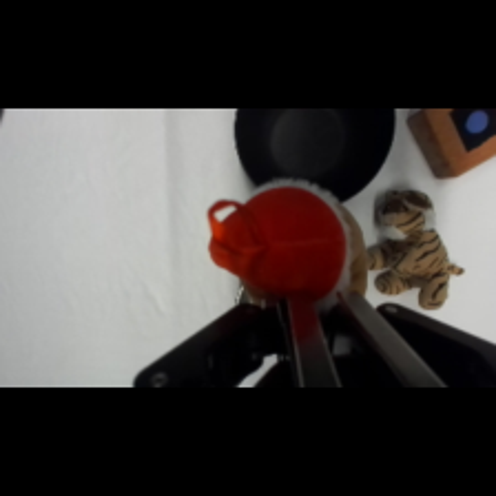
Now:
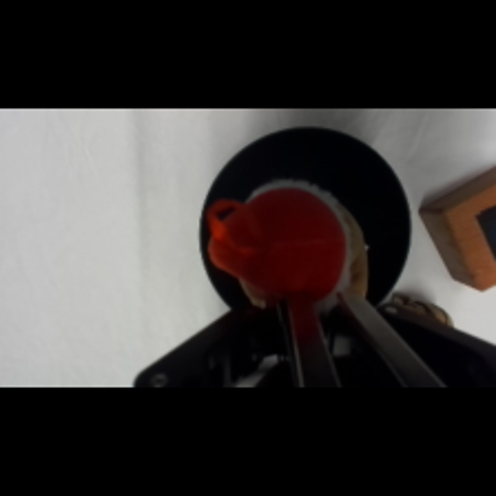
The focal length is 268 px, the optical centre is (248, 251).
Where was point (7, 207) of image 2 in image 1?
[80, 131]
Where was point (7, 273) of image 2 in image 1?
[78, 186]
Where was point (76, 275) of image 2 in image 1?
[132, 186]
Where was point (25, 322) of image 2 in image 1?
[91, 227]
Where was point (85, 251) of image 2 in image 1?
[139, 165]
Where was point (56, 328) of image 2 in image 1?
[115, 231]
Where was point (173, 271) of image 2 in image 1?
[209, 179]
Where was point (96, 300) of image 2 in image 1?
[147, 206]
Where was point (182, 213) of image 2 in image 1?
[216, 131]
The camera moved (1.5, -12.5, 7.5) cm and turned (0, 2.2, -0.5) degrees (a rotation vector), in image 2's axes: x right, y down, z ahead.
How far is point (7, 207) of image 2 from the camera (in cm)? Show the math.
In image 1: (80, 131)
Lens distortion: small
Corrected for the turn = (80, 131) rotated by (0, -2.2, 0.5) degrees = (66, 126)
Shift in y = 126 - 207 = -81 px
Pixels from centre = 126 - 251 = -125 px
Depth = (focal length * move down - pixels from centre * move ahead) / shift = (268 * (-12.5) - (-125) * 7.5) / (-81) = (-3350 - (-937.5)) / (-81) = -2412.5 / (-81) = 29.8 cm
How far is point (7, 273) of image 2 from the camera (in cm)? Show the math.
In image 1: (78, 186)
Lens distortion: small
Corrected for the turn = (78, 186) rotated by (0, -2.2, 0.5) degrees = (64, 183)
Shift in y = 183 - 273 = -90 px
Pixels from centre = 183 - 251 = -68 px
Depth = (focal length * move down - pixels from centre * move ahead) / shift = (268 * (-12.5) - (-68) * 7.5) / (-90) = (-3350 - (-510)) / (-90) = -2840 / (-90) = 31.6 cm
